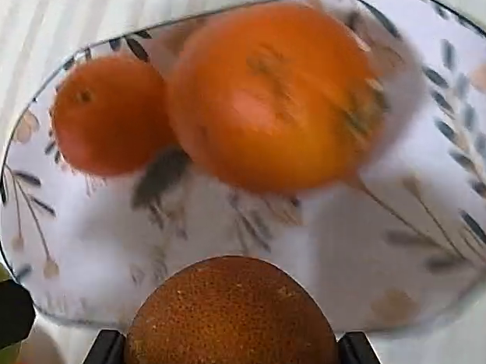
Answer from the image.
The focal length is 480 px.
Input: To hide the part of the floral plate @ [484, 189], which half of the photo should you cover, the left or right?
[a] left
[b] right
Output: b
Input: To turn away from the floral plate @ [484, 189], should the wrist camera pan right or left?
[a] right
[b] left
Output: b
